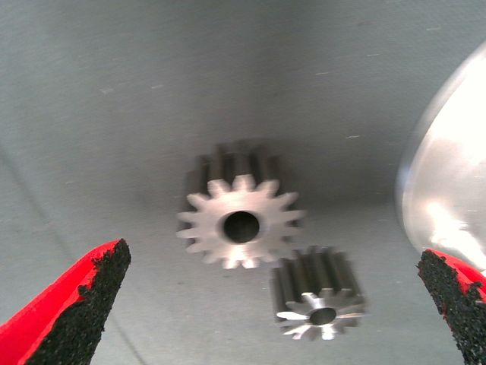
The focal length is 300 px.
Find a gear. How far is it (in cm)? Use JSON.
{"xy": [317, 298], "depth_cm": 12.3}
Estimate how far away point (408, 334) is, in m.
0.192
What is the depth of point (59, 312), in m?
0.063
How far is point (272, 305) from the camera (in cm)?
16.4
